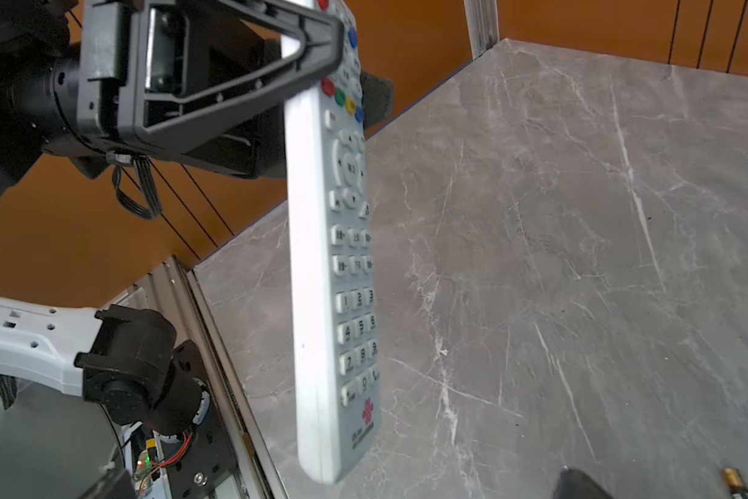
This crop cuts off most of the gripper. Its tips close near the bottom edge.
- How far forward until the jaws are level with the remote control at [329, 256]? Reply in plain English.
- To be level with the remote control at [329, 256], the gripper must still advance 71 millimetres.
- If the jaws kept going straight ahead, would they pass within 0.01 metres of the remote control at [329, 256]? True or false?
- false
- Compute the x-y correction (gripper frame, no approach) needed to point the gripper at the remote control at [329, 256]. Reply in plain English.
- To center the remote control at [329, 256] on the tool axis, the gripper moves 6 millimetres to the left and 21 millimetres up.
